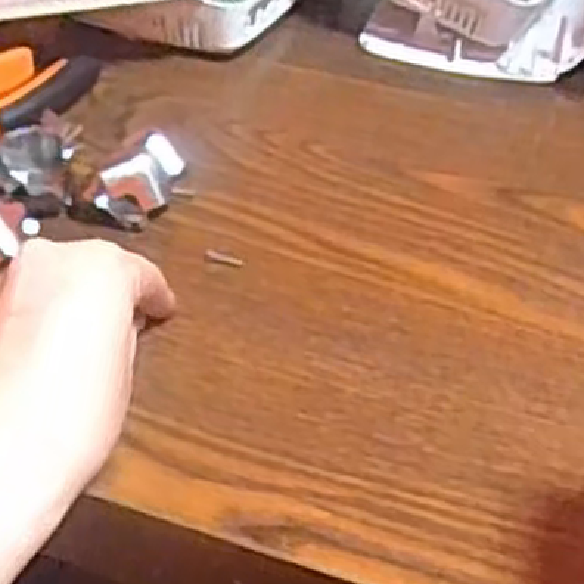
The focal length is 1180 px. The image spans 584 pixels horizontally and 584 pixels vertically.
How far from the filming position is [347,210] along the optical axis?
1.695 feet

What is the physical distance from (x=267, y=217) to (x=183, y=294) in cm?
6.6

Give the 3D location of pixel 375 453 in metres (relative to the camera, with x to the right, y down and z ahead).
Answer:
(0.028, 0.055, 0.395)

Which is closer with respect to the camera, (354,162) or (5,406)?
(5,406)

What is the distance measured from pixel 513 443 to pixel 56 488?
0.514ft

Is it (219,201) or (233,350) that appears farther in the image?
(219,201)

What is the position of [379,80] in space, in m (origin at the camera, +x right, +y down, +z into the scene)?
(0.045, -0.108, 0.620)

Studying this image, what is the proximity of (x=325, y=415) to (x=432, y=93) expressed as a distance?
10.11 inches

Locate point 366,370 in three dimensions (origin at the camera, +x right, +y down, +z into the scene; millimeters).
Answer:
(27, 29, 428)

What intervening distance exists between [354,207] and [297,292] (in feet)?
0.23

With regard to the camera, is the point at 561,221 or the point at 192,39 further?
the point at 192,39

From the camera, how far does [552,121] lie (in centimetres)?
59.3

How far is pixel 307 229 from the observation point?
19.76 inches

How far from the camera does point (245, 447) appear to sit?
1.282ft

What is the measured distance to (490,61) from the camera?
2.033 ft

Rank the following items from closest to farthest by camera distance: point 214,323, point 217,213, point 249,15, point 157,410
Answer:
point 157,410, point 214,323, point 217,213, point 249,15

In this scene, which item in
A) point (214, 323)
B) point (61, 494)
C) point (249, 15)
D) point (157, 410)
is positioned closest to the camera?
point (61, 494)

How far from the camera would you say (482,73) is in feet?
2.05

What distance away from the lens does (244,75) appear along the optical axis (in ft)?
2.02

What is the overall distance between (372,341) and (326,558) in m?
0.11

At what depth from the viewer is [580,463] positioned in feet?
1.29

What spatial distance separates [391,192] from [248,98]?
104mm

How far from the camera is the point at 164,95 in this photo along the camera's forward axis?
0.59 metres
